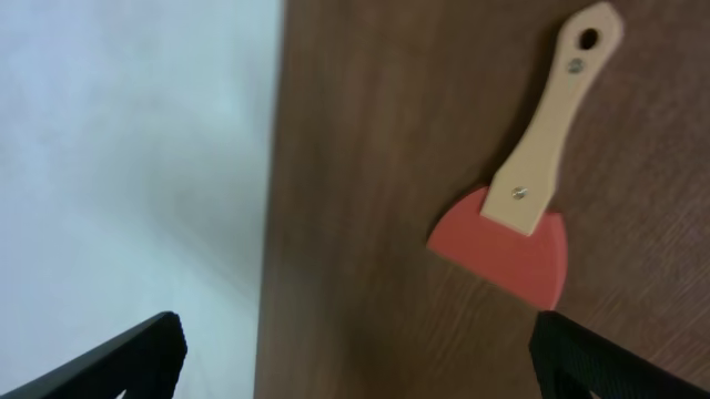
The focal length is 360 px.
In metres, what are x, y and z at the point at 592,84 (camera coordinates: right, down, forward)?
(0.134, -0.063, 0.198)

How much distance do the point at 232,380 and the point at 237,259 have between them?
0.253m

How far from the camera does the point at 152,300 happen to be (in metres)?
0.360

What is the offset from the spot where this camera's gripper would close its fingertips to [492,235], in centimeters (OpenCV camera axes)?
(9.7, -0.9, 15.4)

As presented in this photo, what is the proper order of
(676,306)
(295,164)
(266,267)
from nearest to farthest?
(676,306) → (295,164) → (266,267)

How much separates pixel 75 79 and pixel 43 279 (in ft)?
0.506

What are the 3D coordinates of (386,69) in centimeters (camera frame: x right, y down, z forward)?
(2.6, -9.8, 27.3)

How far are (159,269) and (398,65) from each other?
0.289m

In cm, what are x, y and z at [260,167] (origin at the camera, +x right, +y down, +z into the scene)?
(-9.9, -3.3, 38.8)

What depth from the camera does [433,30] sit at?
9.55 inches

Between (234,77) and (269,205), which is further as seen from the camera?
(269,205)

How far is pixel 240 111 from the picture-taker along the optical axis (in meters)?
0.333

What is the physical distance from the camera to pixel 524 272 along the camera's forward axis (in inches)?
9.76

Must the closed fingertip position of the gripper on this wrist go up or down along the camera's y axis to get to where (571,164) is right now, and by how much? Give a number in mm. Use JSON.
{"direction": "up", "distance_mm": 55}

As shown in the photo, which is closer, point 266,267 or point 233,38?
point 233,38

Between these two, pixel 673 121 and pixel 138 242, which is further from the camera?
pixel 138 242

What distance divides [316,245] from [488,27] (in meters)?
0.261

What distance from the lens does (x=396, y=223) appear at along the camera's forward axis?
313 mm

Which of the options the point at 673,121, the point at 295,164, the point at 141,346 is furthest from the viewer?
the point at 295,164

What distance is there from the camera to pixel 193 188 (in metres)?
0.333

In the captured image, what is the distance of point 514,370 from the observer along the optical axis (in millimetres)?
286

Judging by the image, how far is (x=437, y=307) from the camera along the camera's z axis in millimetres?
315

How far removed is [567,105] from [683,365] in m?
0.172

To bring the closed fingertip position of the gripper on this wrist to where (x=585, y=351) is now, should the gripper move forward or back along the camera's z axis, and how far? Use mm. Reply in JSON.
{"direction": "back", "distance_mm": 23}

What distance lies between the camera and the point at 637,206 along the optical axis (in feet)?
0.665

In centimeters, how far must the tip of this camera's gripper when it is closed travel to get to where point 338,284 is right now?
29.7

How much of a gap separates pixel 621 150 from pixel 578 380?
17.4cm
